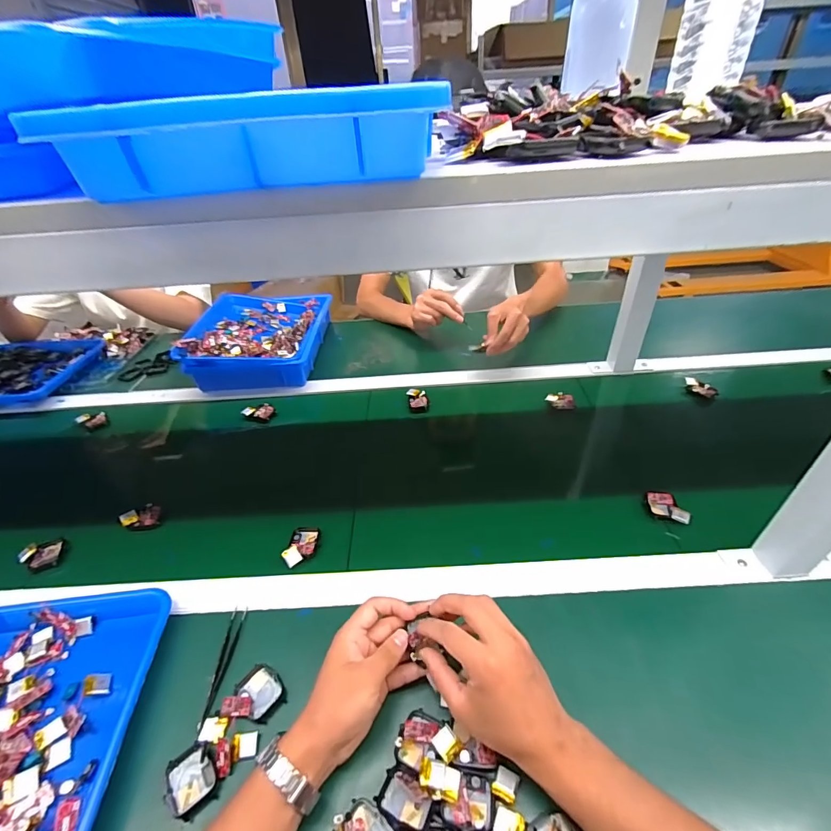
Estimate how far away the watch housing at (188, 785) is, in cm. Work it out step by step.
Edges: (187, 750), (187, 819)
Real size across the view ≈ 6.0 cm
Size in pixels = 819 − 750 = 69 px
Focal length ≈ 410 px
Distance = focal length × real size / size in pixels = 410 × 6.0 / 69 = 35.7 cm
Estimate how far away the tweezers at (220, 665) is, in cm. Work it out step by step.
Edges: (241, 610), (199, 733)
Real size across the view ≈ 13.5 cm
Size in pixels = √((241 − 199)² + (733 − 610)²) = 130 px
Distance = focal length × real size / size in pixels = 410 × 13.5 / 130 = 42.6 cm
